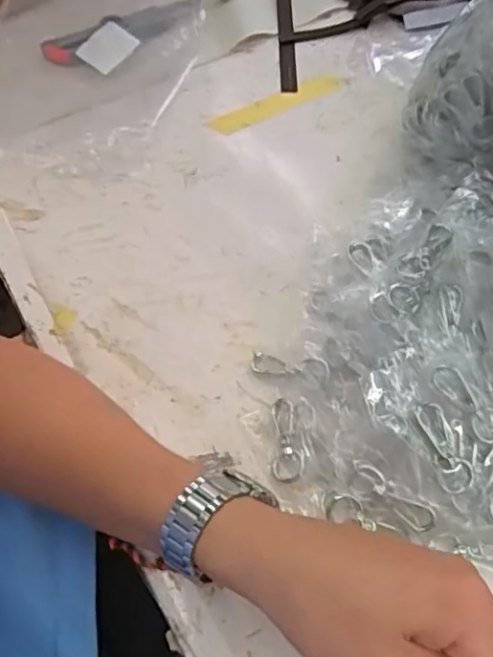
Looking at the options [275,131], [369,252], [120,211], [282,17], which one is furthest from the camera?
[282,17]

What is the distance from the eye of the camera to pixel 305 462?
1.224 feet

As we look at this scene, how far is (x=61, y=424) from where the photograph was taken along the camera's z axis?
346mm

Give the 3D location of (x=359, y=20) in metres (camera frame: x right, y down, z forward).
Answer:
(0.119, -0.317, 0.624)

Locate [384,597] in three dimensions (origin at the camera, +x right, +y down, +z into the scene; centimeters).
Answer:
(5.8, 11.4, 23.8)

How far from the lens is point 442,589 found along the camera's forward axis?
24.4cm

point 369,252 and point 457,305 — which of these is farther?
point 369,252

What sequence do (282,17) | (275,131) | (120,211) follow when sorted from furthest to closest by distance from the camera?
(282,17), (275,131), (120,211)

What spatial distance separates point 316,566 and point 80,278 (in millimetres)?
302

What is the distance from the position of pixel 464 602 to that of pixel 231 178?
0.387 meters

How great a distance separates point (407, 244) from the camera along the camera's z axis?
1.310 feet

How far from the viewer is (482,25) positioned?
42.7 centimetres

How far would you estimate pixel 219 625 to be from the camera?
33.3 centimetres

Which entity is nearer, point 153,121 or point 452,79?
point 452,79

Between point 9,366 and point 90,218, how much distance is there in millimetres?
176

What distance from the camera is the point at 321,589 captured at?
0.245 meters

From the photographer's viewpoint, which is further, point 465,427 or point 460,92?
point 460,92

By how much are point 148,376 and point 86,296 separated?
87mm

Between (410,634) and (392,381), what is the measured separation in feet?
0.509

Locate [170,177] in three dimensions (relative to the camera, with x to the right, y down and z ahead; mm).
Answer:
(-63, -127, 516)

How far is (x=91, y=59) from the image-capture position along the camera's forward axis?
58.7 centimetres

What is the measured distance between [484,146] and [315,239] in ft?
0.504

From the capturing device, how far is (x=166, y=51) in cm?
58.9
